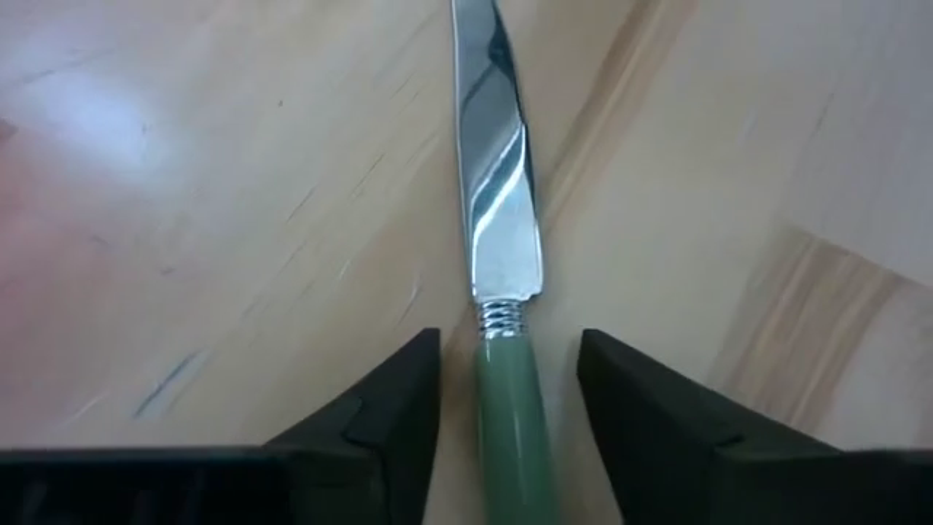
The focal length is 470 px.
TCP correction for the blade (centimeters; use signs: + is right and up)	(0, 4)
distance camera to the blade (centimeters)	10
